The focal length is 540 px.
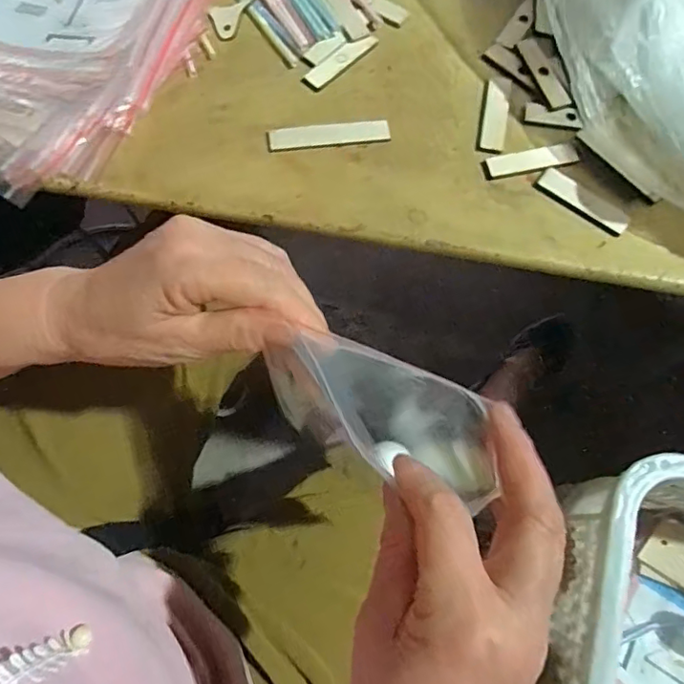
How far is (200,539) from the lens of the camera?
0.531 metres

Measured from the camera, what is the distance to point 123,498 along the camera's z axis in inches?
16.41

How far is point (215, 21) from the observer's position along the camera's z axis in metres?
0.390

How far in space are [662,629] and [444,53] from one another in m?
0.488

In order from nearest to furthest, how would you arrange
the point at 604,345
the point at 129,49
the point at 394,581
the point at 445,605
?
the point at 445,605, the point at 394,581, the point at 129,49, the point at 604,345

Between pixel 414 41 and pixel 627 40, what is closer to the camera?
pixel 627 40

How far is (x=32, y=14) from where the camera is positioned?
389 mm

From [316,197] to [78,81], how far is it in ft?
0.577

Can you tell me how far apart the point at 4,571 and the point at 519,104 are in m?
0.410

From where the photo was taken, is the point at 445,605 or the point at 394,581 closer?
the point at 445,605

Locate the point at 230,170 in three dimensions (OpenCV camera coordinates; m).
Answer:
(-0.072, -0.111, 0.350)

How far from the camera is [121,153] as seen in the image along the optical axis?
14.18 inches

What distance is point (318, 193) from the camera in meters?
0.351

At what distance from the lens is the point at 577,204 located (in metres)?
0.345

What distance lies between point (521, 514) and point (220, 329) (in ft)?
0.490

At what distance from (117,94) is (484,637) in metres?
0.363

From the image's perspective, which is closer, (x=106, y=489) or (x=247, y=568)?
(x=106, y=489)

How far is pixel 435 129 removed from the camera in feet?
1.204

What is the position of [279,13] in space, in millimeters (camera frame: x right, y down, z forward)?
(-45, -239, 395)

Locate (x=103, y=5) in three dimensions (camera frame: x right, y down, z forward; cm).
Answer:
(-17.0, -24.1, 38.8)

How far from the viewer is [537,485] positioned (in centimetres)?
20.6

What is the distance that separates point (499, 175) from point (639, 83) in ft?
0.298

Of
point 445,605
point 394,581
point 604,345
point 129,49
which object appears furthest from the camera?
point 604,345
